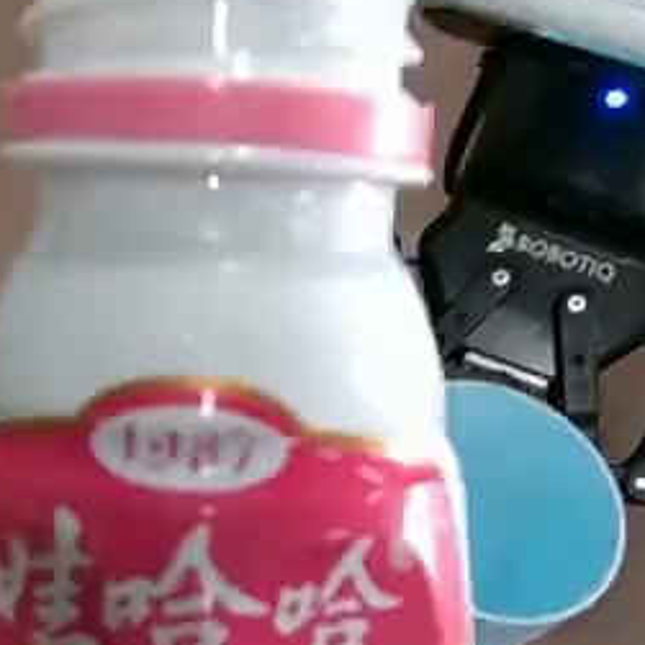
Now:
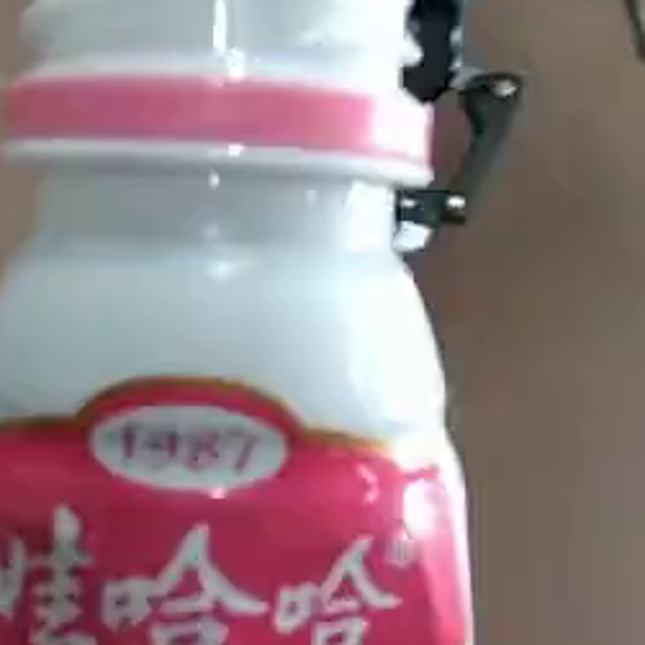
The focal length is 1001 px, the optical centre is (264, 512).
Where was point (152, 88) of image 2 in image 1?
moved
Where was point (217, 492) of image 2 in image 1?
moved
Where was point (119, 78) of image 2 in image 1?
moved
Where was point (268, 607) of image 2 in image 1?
moved
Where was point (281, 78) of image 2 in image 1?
moved
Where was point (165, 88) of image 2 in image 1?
moved
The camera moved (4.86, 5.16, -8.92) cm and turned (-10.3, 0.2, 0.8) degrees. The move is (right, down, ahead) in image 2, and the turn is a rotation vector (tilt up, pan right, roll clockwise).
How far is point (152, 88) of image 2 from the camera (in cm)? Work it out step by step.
In image 1: it moved, so can't triangulate
Depth: about 7.5 cm
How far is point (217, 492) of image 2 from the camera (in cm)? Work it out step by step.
In image 1: it moved, so can't triangulate
Depth: about 7.4 cm
